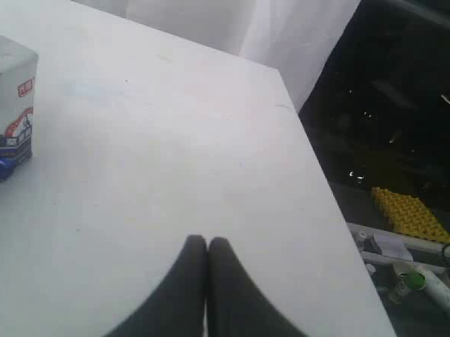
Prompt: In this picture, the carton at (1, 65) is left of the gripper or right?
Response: Left.

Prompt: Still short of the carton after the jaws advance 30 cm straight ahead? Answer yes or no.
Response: No.

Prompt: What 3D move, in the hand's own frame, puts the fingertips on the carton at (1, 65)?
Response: 14.0 cm to the left, 4.6 cm up, 16.7 cm forward.

